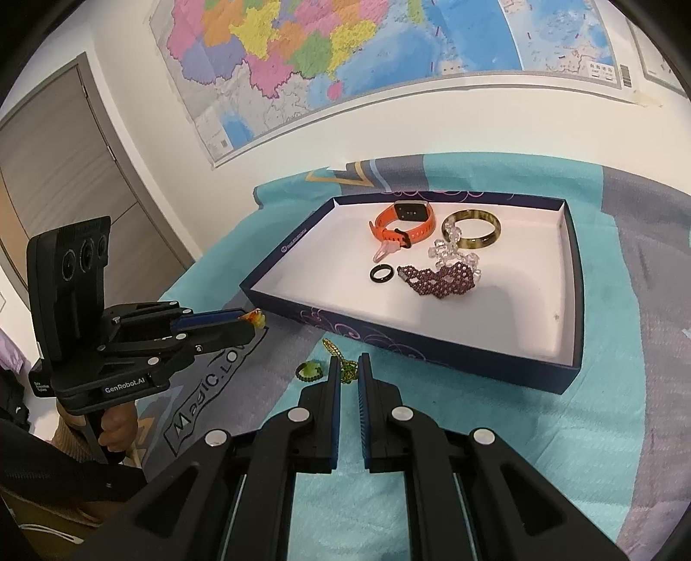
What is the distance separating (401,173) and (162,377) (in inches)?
15.12

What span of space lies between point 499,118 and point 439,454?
0.360 meters

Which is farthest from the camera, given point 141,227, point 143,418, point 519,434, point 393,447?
point 141,227

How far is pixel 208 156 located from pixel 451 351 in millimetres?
820

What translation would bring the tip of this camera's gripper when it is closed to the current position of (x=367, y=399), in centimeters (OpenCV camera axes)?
(0.6, -0.1, -4.1)

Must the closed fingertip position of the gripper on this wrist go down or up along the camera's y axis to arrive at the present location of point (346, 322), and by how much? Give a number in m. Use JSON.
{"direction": "up", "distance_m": 0.020}

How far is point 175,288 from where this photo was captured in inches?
16.96

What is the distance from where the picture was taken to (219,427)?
0.185 m

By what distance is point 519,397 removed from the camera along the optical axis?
124 millimetres

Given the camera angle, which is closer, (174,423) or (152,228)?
(174,423)

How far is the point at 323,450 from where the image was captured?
0.069m

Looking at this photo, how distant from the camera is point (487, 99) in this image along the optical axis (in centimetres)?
22.4

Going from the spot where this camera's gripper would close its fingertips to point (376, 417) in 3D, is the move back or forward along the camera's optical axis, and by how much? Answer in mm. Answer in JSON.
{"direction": "back", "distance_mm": 49}

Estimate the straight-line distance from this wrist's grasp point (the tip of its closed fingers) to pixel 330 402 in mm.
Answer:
42

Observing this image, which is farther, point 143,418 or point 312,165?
point 312,165

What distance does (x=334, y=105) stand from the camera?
1.135 ft

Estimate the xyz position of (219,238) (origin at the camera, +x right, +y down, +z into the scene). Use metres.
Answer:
(-0.548, -0.256, 1.021)

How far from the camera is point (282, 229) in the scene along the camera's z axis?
422 mm

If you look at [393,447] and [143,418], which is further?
[143,418]

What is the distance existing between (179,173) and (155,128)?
234 millimetres

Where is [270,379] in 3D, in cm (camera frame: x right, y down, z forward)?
(-6.4, 6.7, 20.6)

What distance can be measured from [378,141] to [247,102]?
12.36 inches

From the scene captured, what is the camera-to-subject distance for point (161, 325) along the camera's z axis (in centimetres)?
16.6

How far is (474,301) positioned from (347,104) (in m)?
0.356

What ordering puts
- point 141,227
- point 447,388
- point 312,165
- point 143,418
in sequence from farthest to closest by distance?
point 141,227, point 312,165, point 143,418, point 447,388

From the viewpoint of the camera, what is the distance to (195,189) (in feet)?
2.723

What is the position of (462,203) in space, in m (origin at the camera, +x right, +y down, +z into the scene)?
(0.126, -0.103, 0.256)
